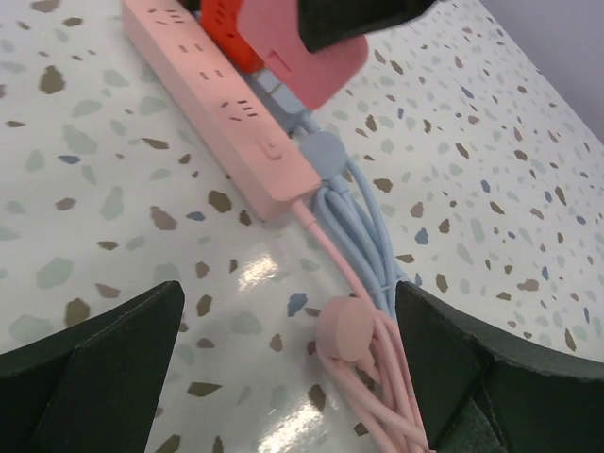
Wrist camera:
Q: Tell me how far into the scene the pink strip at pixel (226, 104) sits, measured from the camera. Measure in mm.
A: It's roughly 247 mm from the lens.
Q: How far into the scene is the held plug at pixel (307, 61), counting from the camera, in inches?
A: 7.4 in, roughly.
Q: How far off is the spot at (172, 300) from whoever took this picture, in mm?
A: 137 mm, roughly.
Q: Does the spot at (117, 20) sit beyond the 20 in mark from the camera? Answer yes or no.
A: No.
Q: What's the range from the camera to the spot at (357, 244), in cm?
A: Depth: 27.5 cm.
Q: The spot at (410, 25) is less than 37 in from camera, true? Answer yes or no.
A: Yes.
